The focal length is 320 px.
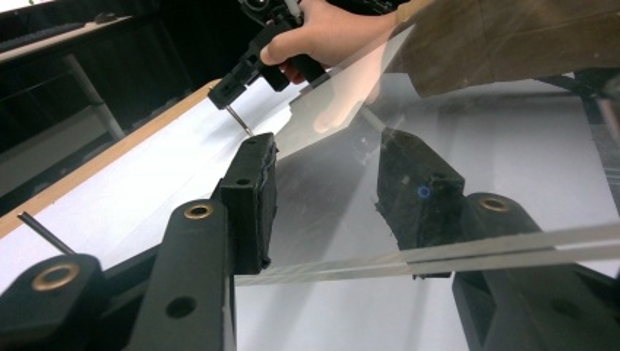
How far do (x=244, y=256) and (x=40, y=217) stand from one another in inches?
14.58

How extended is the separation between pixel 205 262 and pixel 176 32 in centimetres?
153.7

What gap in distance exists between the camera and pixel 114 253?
0.265 meters

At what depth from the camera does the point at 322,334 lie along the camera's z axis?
6.93 inches

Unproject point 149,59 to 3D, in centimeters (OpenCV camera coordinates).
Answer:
(-114.2, -83.1, 226.2)

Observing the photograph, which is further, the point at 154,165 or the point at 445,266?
the point at 154,165

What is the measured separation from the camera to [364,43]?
293mm

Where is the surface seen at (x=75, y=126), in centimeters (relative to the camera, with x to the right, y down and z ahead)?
(-119.3, -24.7, 160.5)

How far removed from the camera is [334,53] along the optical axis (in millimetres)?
305

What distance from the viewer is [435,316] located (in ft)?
0.562

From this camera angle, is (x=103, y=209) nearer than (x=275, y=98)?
Yes

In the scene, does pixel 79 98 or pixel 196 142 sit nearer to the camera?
pixel 196 142

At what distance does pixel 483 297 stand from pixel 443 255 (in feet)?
0.044

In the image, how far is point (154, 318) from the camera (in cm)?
4.8

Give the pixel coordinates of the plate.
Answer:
[329, 220]

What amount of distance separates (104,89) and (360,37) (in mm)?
2299

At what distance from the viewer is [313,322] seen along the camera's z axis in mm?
182

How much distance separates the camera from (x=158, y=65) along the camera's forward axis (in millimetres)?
2323
